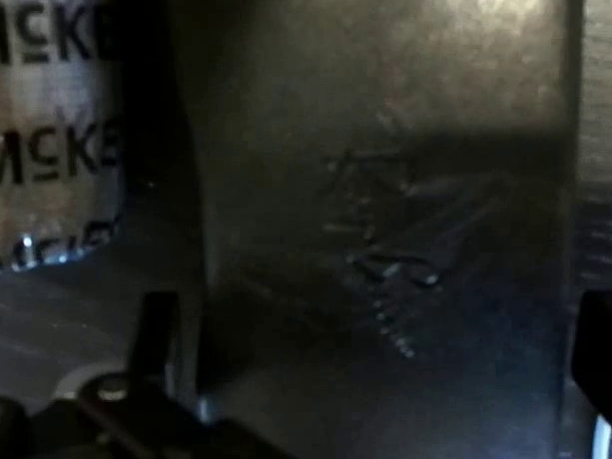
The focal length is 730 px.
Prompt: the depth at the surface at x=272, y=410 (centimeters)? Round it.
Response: 14

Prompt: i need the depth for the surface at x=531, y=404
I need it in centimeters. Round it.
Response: 14

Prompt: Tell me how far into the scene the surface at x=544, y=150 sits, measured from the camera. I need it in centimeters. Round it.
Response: 13

